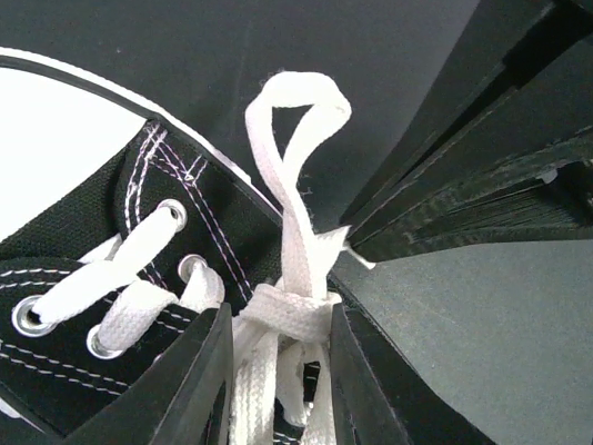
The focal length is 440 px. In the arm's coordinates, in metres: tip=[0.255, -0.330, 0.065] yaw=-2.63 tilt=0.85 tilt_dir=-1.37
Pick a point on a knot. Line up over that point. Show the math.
Knot: at (284, 313)
Spot straight below the gripper: (281, 332)
Offset right in the image ≈ 0.000 m
Offset up in the image ≈ 0.004 m
Image right, in the arm's axes = (cos(yaw), sin(yaw)) = (cos(-2.63), sin(-2.63)) = (-0.872, -0.490)
Image up, in the arm's axes = (-sin(yaw), cos(yaw)) = (0.490, -0.872)
Move = offset right * image right + offset up * image up = 0.000 * (-0.872, -0.490) + 0.004 * (0.490, -0.872) = (0.002, -0.003) m
Target = tip + move = (0.255, -0.330) + (0.002, -0.003) = (0.257, -0.333) m
Distance to move = sqrt(0.002^2 + (-0.003)^2) = 0.004 m
Lined up before moving (within 0.02 m)? 0.004 < 0.02, so yes
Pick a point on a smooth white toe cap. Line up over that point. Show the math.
Smooth white toe cap: at (1, 156)
Spot straight below the gripper: (281, 332)
Offset right in the image ≈ -0.067 m
Offset up in the image ≈ 0.041 m
Image right, in the arm's axes = (cos(yaw), sin(yaw)) = (cos(-2.63), sin(-2.63)) = (-0.872, -0.490)
Image up, in the arm's axes = (-sin(yaw), cos(yaw)) = (0.490, -0.872)
Move = offset right * image right + offset up * image up = -0.067 * (-0.872, -0.490) + 0.041 * (0.490, -0.872) = (0.079, -0.003) m
Target = tip + move = (0.255, -0.330) + (0.079, -0.003) = (0.334, -0.333) m
Distance to move = sqrt(0.079^2 + (-0.003)^2) = 0.079 m
Lined up before moving (within 0.02 m)? 0.079 >= 0.02, so no
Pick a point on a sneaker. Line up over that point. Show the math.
Sneaker: at (67, 234)
Spot straight below the gripper: (281, 332)
Offset right in the image ≈ -0.049 m
Offset up in the image ≈ 0.023 m
Image right, in the arm's axes = (cos(yaw), sin(yaw)) = (cos(-2.63), sin(-2.63)) = (-0.872, -0.490)
Image up, in the arm's axes = (-sin(yaw), cos(yaw)) = (0.490, -0.872)
Move = offset right * image right + offset up * image up = -0.049 * (-0.872, -0.490) + 0.023 * (0.490, -0.872) = (0.054, 0.004) m
Target = tip + move = (0.255, -0.330) + (0.054, 0.004) = (0.309, -0.326) m
Distance to move = sqrt(0.054^2 + 0.004^2) = 0.054 m
Lined up before moving (within 0.02 m)? 0.054 >= 0.02, so no
